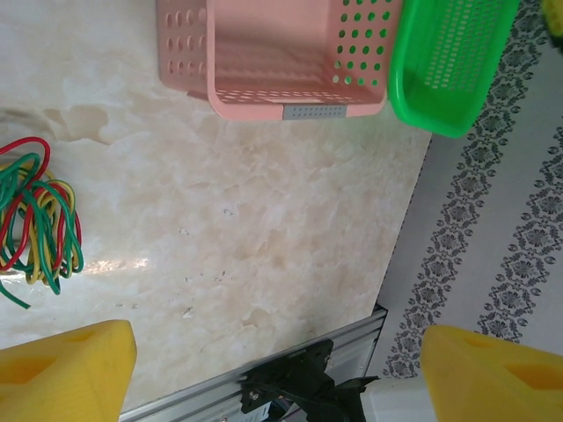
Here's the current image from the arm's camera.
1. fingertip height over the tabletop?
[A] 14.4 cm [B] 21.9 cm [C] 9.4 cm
B
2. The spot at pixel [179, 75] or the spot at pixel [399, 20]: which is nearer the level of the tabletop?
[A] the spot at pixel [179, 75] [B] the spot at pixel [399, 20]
A
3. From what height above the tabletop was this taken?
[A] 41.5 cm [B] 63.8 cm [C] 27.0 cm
C
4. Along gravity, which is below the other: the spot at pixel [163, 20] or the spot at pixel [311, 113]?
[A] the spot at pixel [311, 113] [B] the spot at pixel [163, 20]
B
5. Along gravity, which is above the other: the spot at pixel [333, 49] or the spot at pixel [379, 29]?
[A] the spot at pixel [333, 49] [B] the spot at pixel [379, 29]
B
